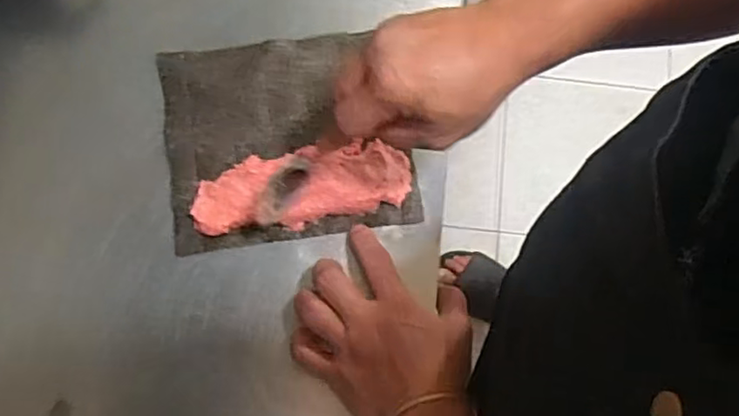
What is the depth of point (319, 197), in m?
0.503
